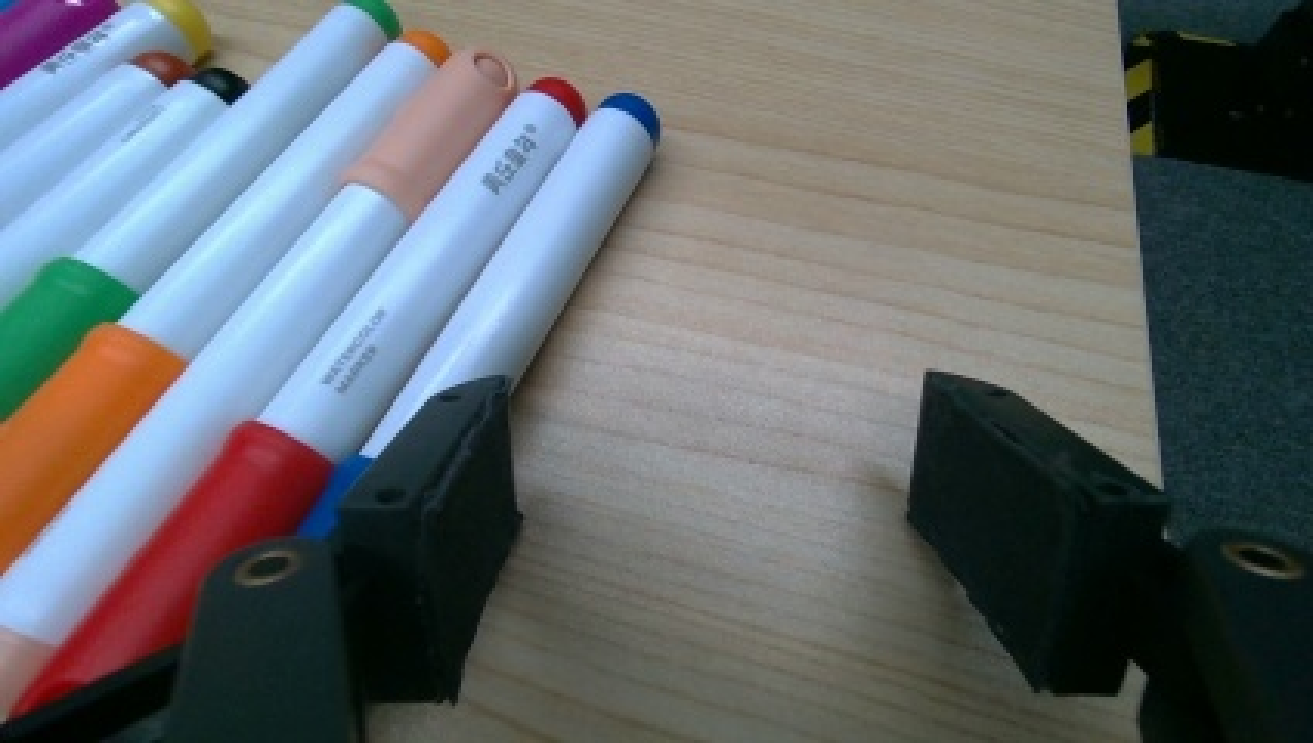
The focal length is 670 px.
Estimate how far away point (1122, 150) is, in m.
0.146
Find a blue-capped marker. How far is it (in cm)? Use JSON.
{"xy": [527, 280], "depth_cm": 11.1}
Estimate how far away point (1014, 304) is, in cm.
12.5
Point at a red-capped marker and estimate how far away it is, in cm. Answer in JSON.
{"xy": [419, 292], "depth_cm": 10.9}
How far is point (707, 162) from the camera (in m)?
0.145
